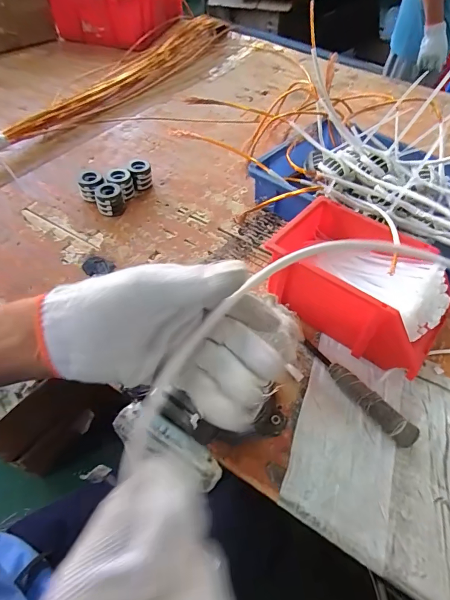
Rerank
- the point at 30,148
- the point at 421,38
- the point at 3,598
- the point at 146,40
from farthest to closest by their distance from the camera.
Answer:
the point at 421,38 → the point at 146,40 → the point at 30,148 → the point at 3,598

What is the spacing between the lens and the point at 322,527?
401 mm

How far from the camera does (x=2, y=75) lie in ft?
3.884

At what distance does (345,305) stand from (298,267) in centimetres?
8.0

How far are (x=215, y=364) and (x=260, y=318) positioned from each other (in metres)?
0.056

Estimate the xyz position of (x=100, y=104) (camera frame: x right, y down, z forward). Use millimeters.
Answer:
(-319, -500, 993)

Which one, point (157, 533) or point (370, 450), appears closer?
point (157, 533)

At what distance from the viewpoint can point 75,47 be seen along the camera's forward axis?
131.4 cm

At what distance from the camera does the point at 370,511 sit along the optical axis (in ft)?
1.339

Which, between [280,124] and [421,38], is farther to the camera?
[421,38]

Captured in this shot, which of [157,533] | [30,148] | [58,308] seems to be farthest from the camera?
[30,148]

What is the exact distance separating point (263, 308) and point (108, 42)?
147.2 centimetres

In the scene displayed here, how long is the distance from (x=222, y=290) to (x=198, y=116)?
86.5 centimetres

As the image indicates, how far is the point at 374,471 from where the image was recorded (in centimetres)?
43.7

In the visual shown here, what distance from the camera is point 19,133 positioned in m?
0.887

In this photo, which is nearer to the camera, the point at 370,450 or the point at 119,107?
the point at 370,450

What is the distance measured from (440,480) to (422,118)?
0.936 m

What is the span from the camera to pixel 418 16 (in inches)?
62.61

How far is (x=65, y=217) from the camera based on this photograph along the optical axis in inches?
28.38

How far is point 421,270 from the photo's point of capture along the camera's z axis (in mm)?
511

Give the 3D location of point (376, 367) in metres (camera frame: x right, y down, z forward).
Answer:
(0.215, 0.097, 0.523)

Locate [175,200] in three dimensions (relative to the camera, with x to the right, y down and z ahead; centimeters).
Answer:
(-10.0, -19.9, 76.8)

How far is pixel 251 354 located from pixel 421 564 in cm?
32.2
